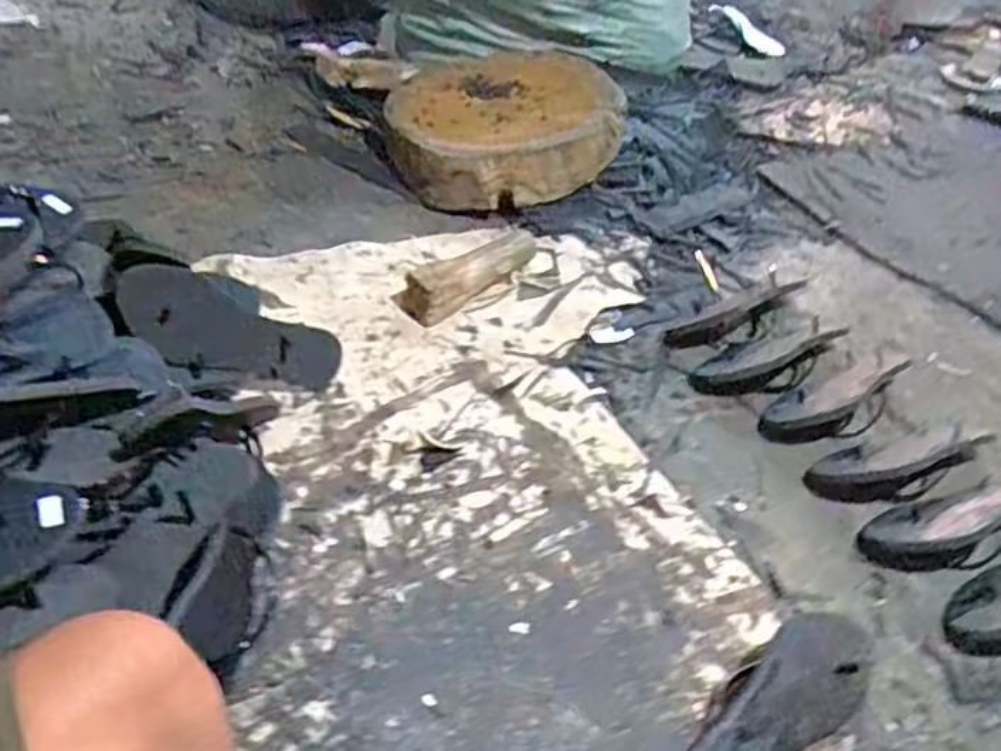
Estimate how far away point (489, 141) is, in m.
1.260
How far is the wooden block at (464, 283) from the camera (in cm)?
109.0
